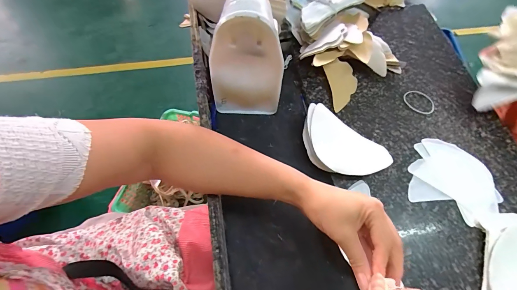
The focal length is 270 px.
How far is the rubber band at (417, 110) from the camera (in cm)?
52.6
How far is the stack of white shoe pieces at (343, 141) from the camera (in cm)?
46.2
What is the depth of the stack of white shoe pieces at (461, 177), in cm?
45.4
